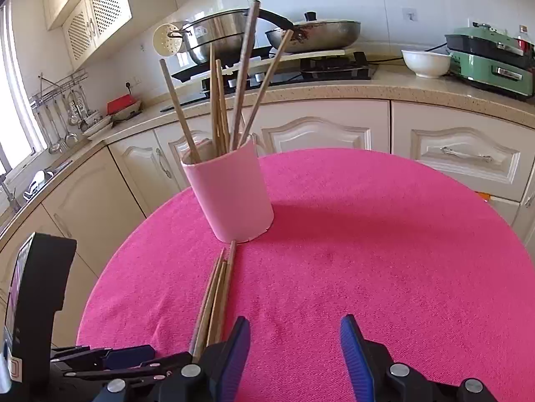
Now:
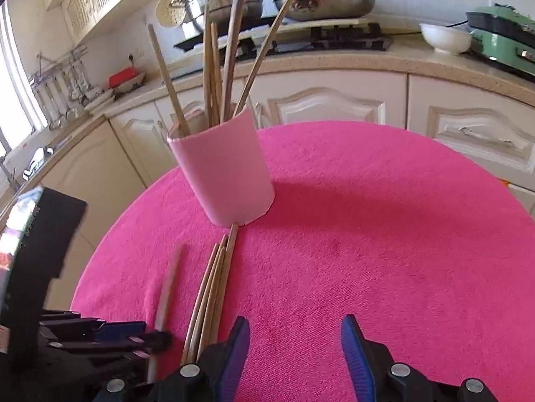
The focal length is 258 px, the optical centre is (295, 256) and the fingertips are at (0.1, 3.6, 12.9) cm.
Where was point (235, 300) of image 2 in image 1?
[238, 306]
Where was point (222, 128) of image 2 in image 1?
[230, 156]
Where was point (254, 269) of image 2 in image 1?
[259, 276]
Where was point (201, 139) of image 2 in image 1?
[210, 166]
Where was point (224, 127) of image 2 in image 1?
[232, 155]
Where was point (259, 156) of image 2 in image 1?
[261, 181]
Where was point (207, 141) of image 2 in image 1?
[216, 167]
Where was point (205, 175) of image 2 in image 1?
[214, 197]
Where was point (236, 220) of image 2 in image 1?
[238, 237]
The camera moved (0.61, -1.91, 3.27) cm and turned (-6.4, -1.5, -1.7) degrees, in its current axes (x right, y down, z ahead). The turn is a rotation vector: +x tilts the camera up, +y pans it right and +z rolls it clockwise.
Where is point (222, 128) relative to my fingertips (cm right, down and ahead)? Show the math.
In image 1: (230, 156)
Lens distortion: too large to triangulate
Depth ≈ 17.6 cm
Right of the camera ≈ -5.6 cm
Down from the camera ≈ -9.8 cm
Offset = (right, down, depth) − fingertips = (-5.6, -9.8, 17.6) − (0.1, 3.6, 12.9) = (-5.7, -13.4, 4.7) cm
Between the fingers? no
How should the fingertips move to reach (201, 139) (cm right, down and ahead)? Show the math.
In image 1: (210, 166)
Lens distortion: too large to triangulate
Depth ≈ 17.5 cm
Right of the camera ≈ -7.3 cm
Down from the camera ≈ -9.0 cm
Offset = (right, down, depth) − fingertips = (-7.3, -9.0, 17.5) − (0.1, 3.6, 12.9) = (-7.4, -12.6, 4.6) cm
Between the fingers? no
